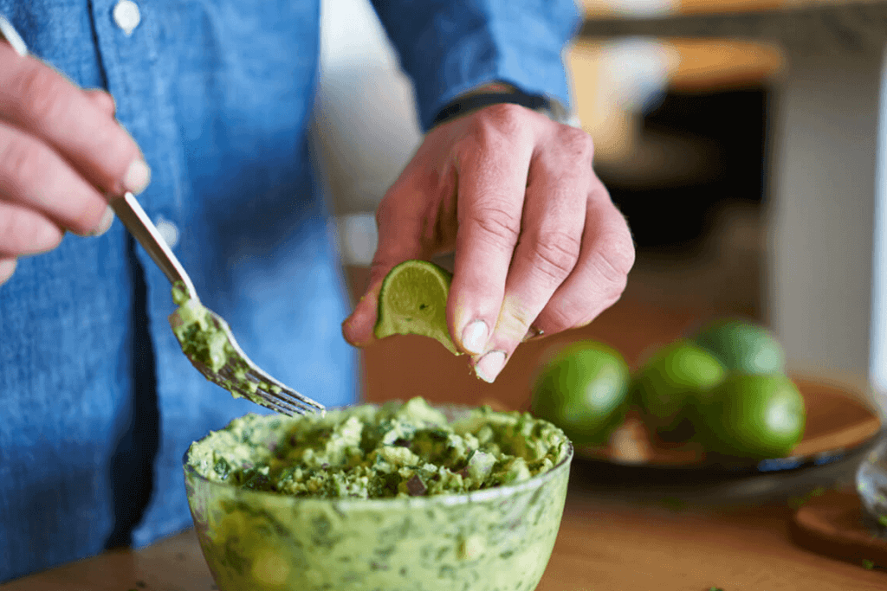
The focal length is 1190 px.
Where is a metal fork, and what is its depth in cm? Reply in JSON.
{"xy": [236, 362], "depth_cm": 46.4}
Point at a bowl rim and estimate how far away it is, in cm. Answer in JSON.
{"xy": [392, 501], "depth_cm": 39.2}
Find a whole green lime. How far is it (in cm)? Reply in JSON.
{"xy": [754, 416], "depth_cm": 57.1}
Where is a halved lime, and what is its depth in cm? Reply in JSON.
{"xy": [415, 302], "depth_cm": 48.9}
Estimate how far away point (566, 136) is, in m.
0.505
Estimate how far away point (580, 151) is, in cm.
49.9
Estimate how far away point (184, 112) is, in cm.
58.5
